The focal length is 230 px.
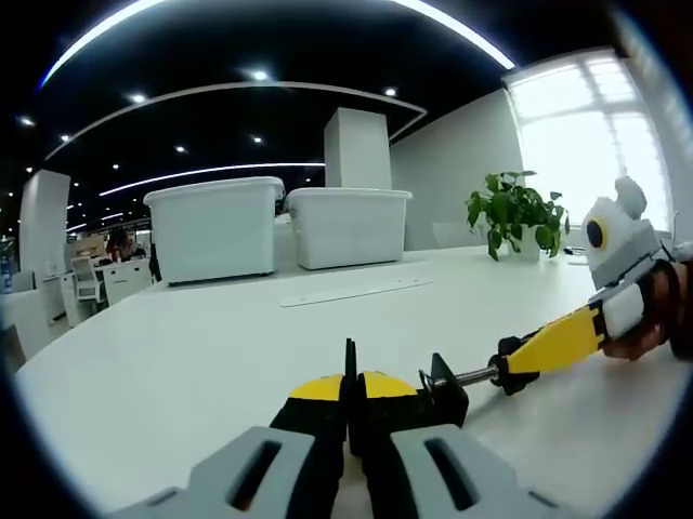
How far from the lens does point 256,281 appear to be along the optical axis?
0.55 meters

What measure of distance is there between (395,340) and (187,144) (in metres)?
4.62

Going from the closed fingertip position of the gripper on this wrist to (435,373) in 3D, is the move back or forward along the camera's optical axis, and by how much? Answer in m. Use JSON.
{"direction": "back", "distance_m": 0.021}

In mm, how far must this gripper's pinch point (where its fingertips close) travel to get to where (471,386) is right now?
91

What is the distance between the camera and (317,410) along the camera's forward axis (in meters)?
0.07

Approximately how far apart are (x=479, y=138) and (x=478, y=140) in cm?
2.3

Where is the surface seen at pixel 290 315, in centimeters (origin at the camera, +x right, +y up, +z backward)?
(-8.7, -7.2, -30.4)

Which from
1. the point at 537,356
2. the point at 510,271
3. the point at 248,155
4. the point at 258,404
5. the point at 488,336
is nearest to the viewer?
the point at 537,356

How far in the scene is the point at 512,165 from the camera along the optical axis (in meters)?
1.90

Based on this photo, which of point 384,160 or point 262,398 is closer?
point 262,398

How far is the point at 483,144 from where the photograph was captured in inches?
87.34

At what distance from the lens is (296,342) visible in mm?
222

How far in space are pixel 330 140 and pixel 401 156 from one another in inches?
61.86

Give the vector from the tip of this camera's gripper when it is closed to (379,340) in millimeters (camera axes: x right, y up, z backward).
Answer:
(29, -26, -96)

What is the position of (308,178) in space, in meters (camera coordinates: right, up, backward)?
(-1.052, 1.974, -5.006)

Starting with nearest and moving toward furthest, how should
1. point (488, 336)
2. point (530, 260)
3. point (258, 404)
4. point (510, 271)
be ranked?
point (258, 404)
point (488, 336)
point (510, 271)
point (530, 260)

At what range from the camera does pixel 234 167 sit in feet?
13.60

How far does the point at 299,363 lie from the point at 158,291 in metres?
0.54

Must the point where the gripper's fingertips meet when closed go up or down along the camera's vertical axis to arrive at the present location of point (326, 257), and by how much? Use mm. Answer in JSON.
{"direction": "up", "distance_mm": 68}

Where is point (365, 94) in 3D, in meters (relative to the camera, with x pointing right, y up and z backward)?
(0.163, 2.262, -2.445)

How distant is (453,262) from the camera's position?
70.1 cm

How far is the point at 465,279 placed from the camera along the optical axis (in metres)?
0.46

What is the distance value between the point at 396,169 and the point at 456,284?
4.20m

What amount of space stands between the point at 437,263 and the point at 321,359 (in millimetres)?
599

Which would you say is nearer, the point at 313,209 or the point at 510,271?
the point at 510,271

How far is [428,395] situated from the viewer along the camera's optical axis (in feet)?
0.31

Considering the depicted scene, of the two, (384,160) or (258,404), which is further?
(384,160)
